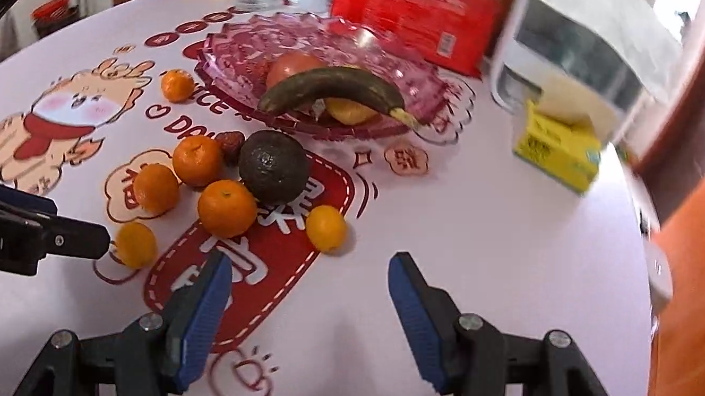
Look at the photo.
- If both were the same real size, which would look smaller in the photo: the red package or the dark avocado?
- The red package
- With only the camera's flash as light, would the red package receive less flash light than the dark avocado?
- Yes
- Would moving the dark avocado leftward in the camera view bring it horizontally closer to the red package?
- No
- A person stands across from the camera looking straight at it. To that person, is the dark avocado on the right or left side of the red package?
- Right
